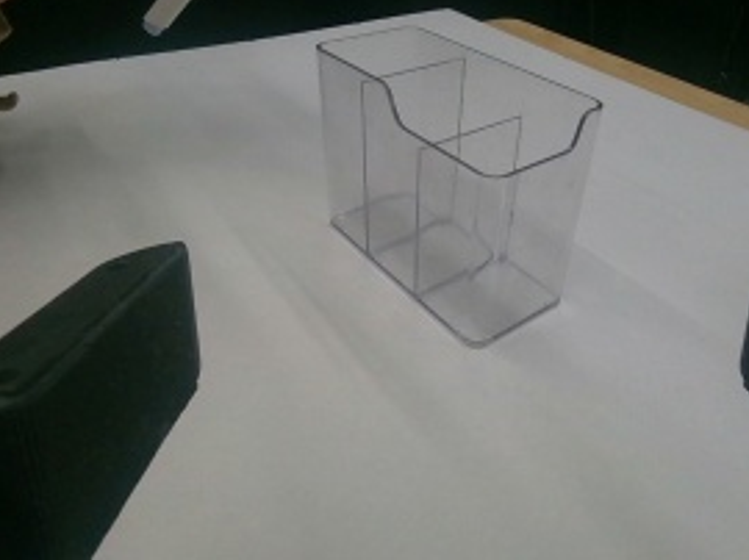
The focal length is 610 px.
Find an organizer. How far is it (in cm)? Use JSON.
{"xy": [442, 164], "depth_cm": 23.2}
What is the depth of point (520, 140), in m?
0.276
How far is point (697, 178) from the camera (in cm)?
39.6
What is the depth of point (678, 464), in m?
0.219
